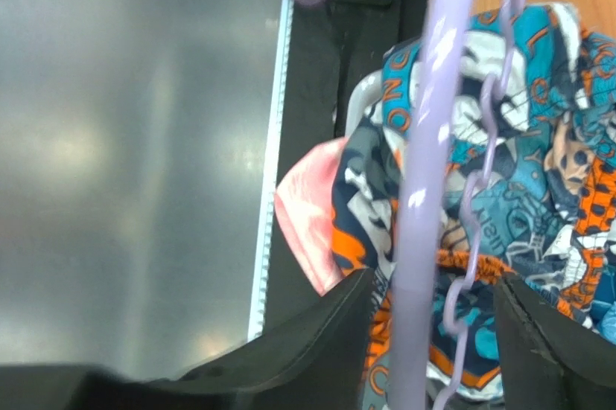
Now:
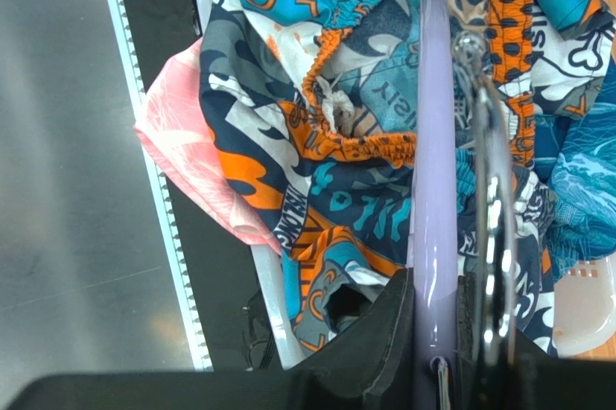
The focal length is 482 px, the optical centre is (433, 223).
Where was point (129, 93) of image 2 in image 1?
[266, 151]
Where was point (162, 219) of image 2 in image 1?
[257, 261]
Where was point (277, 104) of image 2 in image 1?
[389, 201]
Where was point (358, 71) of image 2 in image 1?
[462, 193]
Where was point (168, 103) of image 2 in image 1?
[306, 180]
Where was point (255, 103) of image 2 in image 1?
[373, 197]
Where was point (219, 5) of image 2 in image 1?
[368, 116]
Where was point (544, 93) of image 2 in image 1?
[612, 248]
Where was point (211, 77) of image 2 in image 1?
[347, 170]
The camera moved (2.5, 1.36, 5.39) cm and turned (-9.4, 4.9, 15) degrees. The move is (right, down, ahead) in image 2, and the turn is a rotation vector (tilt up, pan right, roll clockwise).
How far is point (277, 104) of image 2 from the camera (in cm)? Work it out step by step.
Match in image 1: (389, 201)
Lens distortion: small
Corrected for the turn = (389, 201) rotated by (9.4, -4.9, -15) degrees = (331, 139)
Disparity in x = 331 - 277 = 54 px
Pixels from centre = 331 - 433 = -102 px
Depth = (focal length * move right - pixels from centre * move ahead) / disparity = (482 * 2.5 - (-102) * 5.39) / 54 = (1205 - (-549.78)) / 54 = 1754.78 / 54 = 32.5 cm
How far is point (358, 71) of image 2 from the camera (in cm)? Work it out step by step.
Match in image 1: (462, 193)
Lens distortion: small
Corrected for the turn = (462, 193) rotated by (9.4, -4.9, -15) degrees = (402, 112)
Disparity in x = 402 - 358 = 44 px
Pixels from centre = 402 - 433 = -31 px
Depth = (focal length * move right - pixels from centre * move ahead) / disparity = (482 * 2.5 - (-31) * 5.39) / 44 = (1205 - (-167.09)) / 44 = 1372.09 / 44 = 31.2 cm
